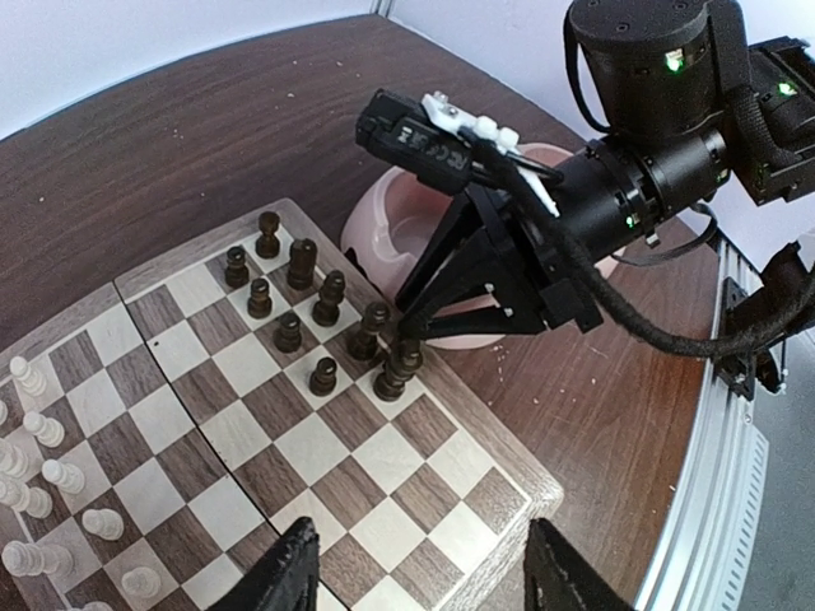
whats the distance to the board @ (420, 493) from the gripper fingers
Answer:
13.6 centimeters
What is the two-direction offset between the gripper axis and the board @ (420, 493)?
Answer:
0.1 centimeters left, then 9.3 centimeters down
